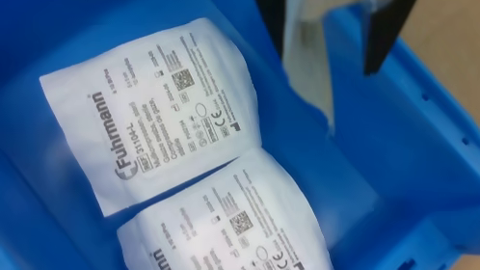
Q1. Pushed sideways the long way to the frame's border, which border does the white packet at <155, 112> hit, right or left?
A1. right

Q2. Rotating the image by a full turn, which half holds the white packet at <155, 112>, right or left?
A2. left

